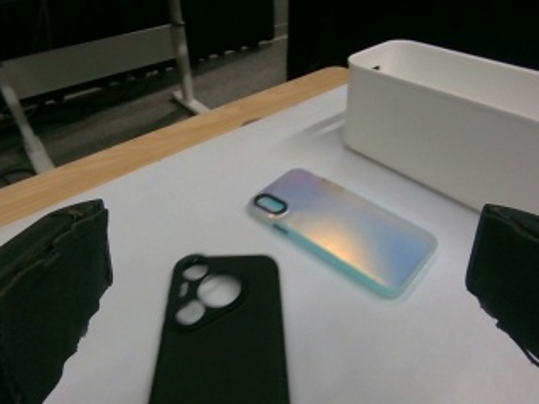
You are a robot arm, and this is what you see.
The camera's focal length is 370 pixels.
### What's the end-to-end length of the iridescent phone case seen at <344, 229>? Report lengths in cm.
14.2 centimeters.

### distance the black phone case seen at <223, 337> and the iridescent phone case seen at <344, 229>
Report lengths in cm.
13.4 centimeters.

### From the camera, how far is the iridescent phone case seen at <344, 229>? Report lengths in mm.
297 millimeters.

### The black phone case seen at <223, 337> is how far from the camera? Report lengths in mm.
222 millimeters.

